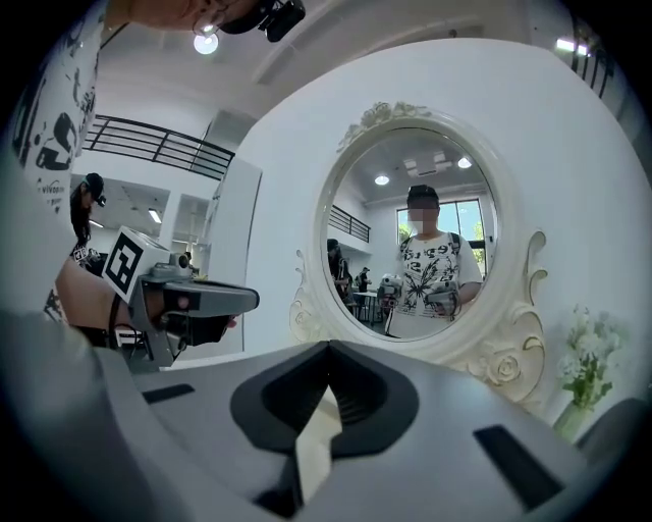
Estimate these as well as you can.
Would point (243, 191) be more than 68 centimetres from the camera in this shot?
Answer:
Yep.
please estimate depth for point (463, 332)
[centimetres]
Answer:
Somewhere near 19.8 centimetres.
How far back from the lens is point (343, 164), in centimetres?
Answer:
46.0 centimetres.
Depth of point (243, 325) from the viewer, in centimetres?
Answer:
The camera is 97.5 centimetres from point (243, 325).
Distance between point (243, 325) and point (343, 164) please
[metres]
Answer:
The distance is about 1.138 metres.
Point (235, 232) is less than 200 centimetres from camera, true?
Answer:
Yep.
